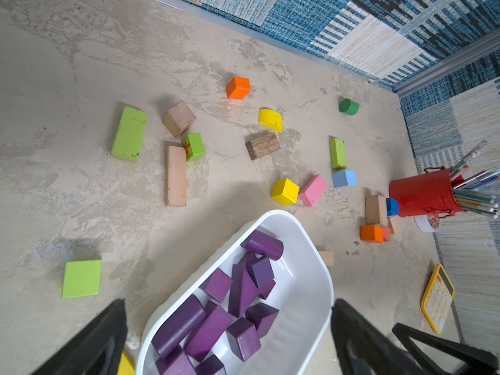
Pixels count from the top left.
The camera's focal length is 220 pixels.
<question>If this photo were flipped left-to-right, would the lime-green block at (82, 275) appear to the right or left of the purple cube at (215, 286)?</question>
<answer>right</answer>
<question>In the unaltered camera image, is the lime-green block at (82, 275) to the right or left of the gripper?</question>
<answer>left</answer>
